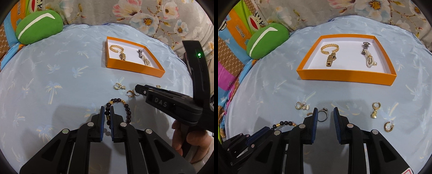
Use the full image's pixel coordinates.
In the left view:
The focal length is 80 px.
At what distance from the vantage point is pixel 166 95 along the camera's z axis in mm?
83

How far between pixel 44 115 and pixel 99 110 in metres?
0.111

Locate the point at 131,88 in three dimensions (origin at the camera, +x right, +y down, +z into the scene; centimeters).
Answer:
(6.1, 0.3, 19.8)

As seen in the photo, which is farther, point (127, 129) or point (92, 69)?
point (92, 69)

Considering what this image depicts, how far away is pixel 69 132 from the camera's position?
6.3 cm

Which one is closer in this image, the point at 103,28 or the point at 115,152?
the point at 115,152

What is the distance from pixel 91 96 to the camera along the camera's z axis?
0.163 metres

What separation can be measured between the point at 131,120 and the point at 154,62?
0.897 feet

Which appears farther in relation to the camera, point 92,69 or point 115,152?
point 92,69

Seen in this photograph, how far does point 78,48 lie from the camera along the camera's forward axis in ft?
0.904

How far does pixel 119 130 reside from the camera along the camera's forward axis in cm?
7.2

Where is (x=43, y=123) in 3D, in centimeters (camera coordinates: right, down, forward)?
(-11.5, 6.6, 10.5)

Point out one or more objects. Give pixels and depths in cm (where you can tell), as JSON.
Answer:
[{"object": "beaded bracelet", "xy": [125, 107]}, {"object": "pale blue palm-print cloth", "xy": [53, 83], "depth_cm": 16.2}]

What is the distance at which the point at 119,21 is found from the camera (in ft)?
1.454

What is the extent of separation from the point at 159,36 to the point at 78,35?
2.035 feet

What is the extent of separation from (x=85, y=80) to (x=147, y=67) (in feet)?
0.605

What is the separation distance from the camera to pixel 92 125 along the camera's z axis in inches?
2.98

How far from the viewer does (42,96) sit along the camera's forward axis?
0.135 metres
